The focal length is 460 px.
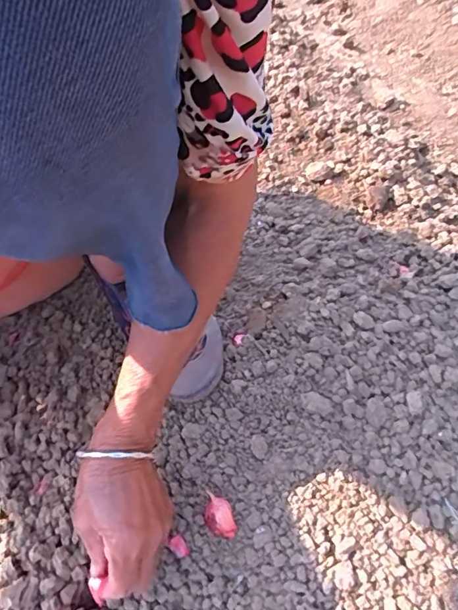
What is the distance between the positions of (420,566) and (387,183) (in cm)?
44.7

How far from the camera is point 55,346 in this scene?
20.39 inches

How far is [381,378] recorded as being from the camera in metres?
0.48

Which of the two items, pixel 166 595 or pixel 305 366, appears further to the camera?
pixel 305 366

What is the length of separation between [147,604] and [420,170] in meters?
0.61

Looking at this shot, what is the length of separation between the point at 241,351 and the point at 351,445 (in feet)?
0.47

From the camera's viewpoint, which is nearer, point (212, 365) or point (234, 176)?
point (234, 176)

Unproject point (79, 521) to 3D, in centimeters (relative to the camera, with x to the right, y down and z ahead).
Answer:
(-11.5, 16.7, 35.8)

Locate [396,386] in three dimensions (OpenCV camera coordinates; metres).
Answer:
(0.173, 0.085, 0.479)

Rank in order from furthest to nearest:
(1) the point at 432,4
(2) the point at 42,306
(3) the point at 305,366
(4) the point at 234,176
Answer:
(1) the point at 432,4 > (2) the point at 42,306 > (3) the point at 305,366 > (4) the point at 234,176

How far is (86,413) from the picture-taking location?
47.8 centimetres

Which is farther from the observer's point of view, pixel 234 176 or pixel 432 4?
pixel 432 4

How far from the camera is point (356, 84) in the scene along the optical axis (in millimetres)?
790

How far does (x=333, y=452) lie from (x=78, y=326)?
1.000 ft

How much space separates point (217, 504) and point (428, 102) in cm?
71.0

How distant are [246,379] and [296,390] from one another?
2.02 inches

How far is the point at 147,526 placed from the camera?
0.34 meters

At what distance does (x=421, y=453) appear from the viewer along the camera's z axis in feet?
1.46

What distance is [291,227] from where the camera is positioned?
60.7 centimetres

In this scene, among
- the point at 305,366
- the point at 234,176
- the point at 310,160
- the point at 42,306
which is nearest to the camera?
the point at 234,176

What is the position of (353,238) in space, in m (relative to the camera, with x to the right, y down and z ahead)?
(0.155, -0.084, 0.581)

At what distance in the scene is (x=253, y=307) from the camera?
21.05 inches

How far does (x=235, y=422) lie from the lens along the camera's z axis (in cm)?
46.0
